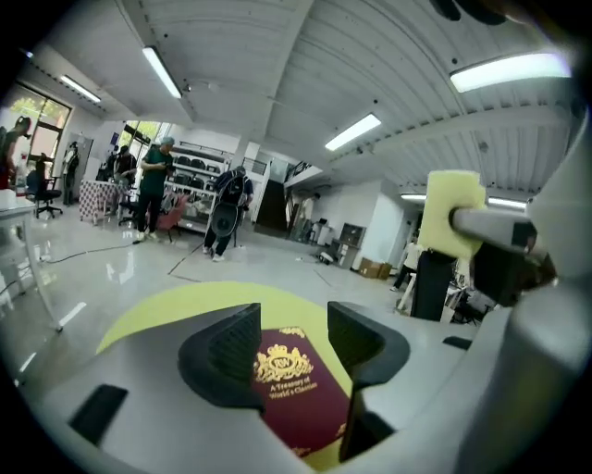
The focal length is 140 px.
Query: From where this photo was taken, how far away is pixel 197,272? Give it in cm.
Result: The distance from the camera to pixel 197,272 is 150 centimetres.
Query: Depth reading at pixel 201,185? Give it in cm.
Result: The camera is separated from pixel 201,185 by 259 centimetres.
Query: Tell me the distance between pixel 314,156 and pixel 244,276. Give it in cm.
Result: The direct distance between pixel 314,156 and pixel 244,276 works out to 353 centimetres.
